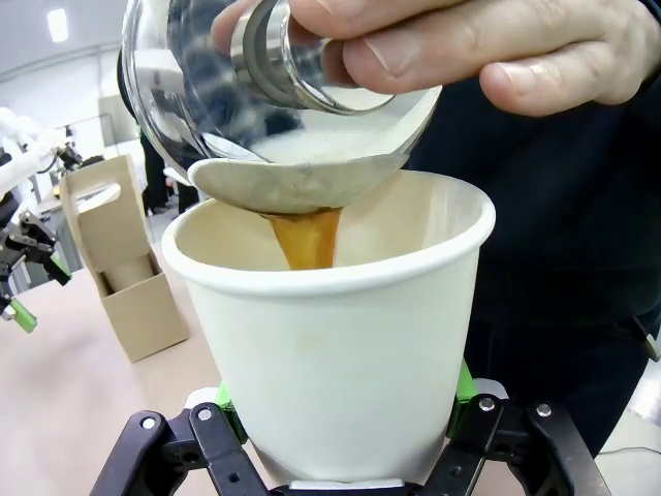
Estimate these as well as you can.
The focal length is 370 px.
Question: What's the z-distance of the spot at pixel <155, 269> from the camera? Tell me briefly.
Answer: Looks like 49.9 centimeters.

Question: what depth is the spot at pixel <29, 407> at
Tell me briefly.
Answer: Approximately 31.7 centimeters.

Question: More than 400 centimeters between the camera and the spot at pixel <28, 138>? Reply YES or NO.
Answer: NO

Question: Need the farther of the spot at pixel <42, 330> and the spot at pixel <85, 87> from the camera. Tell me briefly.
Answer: That would be the spot at pixel <85, 87>.

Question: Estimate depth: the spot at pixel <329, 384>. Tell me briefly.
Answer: That's 7.2 centimeters.

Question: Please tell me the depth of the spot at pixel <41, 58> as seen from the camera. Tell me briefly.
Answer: The camera is 361.4 centimeters from the spot at pixel <41, 58>.

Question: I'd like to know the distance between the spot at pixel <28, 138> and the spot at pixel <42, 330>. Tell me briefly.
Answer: They're about 186.9 centimeters apart.

